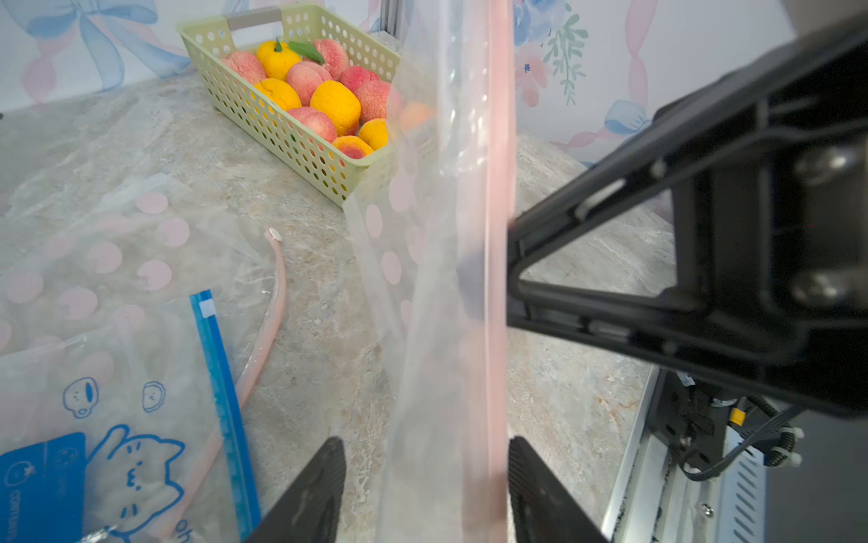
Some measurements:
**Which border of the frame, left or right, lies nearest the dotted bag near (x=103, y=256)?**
left

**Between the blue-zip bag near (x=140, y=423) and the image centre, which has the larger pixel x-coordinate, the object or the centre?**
the centre

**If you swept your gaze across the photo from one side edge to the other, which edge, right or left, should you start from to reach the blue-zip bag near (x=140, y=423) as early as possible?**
left

